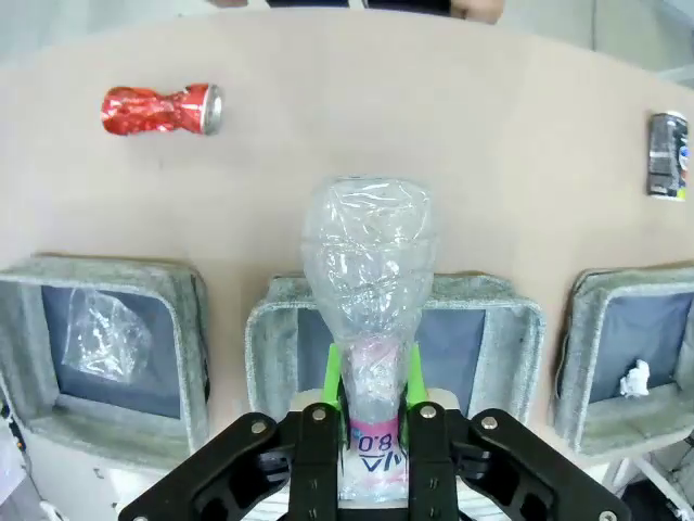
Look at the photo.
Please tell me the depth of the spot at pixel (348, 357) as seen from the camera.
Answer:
about 124 millimeters
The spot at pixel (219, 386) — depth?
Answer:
about 437 millimeters
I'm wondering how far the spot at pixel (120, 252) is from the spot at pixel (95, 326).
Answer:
about 99 millimeters
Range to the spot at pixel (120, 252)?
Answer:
about 401 millimeters
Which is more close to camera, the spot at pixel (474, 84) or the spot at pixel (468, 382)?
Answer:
the spot at pixel (474, 84)
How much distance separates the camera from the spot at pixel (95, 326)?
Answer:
about 405 millimeters
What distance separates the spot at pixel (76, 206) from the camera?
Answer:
about 386 millimeters
